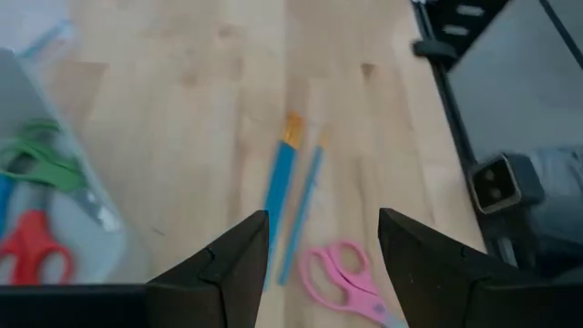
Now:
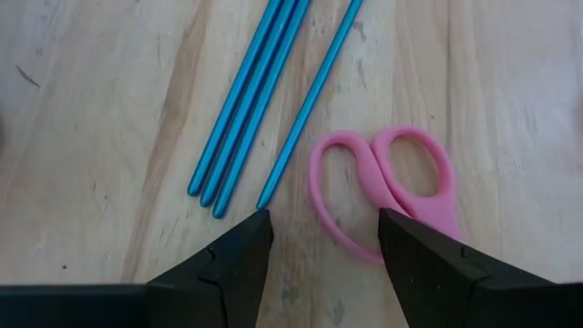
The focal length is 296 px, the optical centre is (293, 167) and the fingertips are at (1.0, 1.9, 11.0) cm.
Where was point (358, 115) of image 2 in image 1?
[321, 231]
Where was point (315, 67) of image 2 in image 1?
[296, 206]
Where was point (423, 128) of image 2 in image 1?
[353, 238]
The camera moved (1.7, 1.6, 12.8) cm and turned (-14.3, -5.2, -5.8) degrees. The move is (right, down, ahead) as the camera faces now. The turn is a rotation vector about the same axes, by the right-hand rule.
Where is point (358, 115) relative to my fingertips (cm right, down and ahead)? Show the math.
Same point in image 1: (321, 231)
Lens distortion: small
Corrected for the turn = (321, 231) rotated by (14.3, 5.2, 5.8) degrees = (345, 160)
Disparity in y = 160 - 115 = 45 px
Pixels from centre = 160 - 167 = -7 px
Depth = (focal length × move down - pixels from centre × move ahead) / disparity = (296 × 1.6 - (-7) × 12.8) / 45 = (473.6 - (-89.6)) / 45 = 563.2 / 45 = 12.5 cm
Right of the camera = (x - centre x) × depth / focal length = (358 - 293) × 12.5 / 296 = 2.7 cm
Down from the camera = (y - centre y) × depth / focal length = (115 - 167) × 12.5 / 296 = -2.2 cm
Offset = (right, down, depth) - fingertips = (2.7, -2.2, 12.5) - (1.0, 1.9, 11.0) = (1.7, -4.1, 1.5) cm
Between the fingers? no
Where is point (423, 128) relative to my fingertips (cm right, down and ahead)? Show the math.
Same point in image 1: (353, 238)
Lens distortion: small
Corrected for the turn = (353, 238) rotated by (14.3, 5.2, 5.8) degrees = (376, 171)
Disparity in x = 376 - 423 = -47 px
Pixels from centre = 376 - 293 = 83 px
Depth = (focal length × move right - pixels from centre × move ahead) / disparity = (296 × 1.7 - 83 × 12.8) / (-47) = (503.2 - 1062.4) / (-47) = -559.2 / (-47) = 11.9 cm
Right of the camera = (x - centre x) × depth / focal length = (423 - 293) × 11.9 / 296 = 5.2 cm
Down from the camera = (y - centre y) × depth / focal length = (128 - 167) × 11.9 / 296 = -1.6 cm
Offset = (right, down, depth) - fingertips = (5.2, -1.6, 11.9) - (1.0, 1.9, 11.0) = (4.2, -3.5, 0.9) cm
Between the fingers? no
